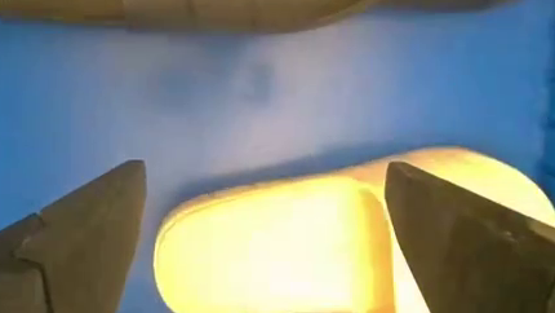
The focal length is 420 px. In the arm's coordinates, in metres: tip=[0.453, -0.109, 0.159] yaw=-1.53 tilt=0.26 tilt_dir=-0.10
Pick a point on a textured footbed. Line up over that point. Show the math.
Textured footbed: at (278, 248)
Going straight down, the gripper lands at: (232, 122)
Error right in the image: about 0.028 m
Error up in the image: about -0.077 m
Image right, in the arm's axes = (cos(yaw), sin(yaw)) = (cos(-1.53), sin(-1.53)) = (0.041, -0.999)
Image up, in the arm's axes = (-sin(yaw), cos(yaw)) = (0.999, 0.041)
Move = error right * image right + error up * image up = 0.028 * (0.041, -0.999) + (-0.077) * (0.999, 0.041) = (-0.076, -0.031) m
New position = tip + move = (0.453, -0.109) + (-0.076, -0.031) = (0.377, -0.140) m
Length of the move = sqrt((-0.076)^2 + (-0.031)^2) = 0.082 m
Lined up before moving (within 0.02 m)? 0.082 >= 0.02, so no
